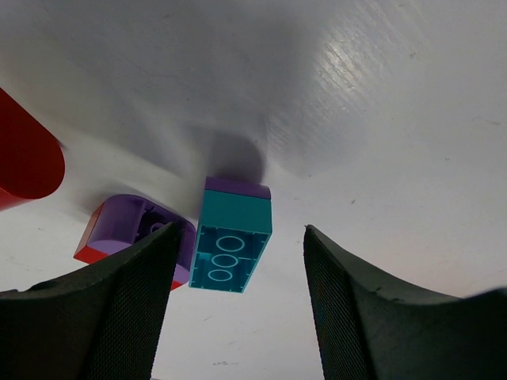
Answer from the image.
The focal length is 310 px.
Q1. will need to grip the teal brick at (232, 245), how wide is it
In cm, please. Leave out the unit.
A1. 3.2

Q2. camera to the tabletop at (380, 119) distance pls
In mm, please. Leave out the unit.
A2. 139

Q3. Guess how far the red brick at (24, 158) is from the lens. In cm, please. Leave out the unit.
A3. 13.2

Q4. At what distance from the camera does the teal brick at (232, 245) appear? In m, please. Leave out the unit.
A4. 0.147

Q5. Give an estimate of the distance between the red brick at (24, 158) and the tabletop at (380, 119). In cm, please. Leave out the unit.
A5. 15.7

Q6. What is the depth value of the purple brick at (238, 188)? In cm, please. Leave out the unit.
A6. 14.9

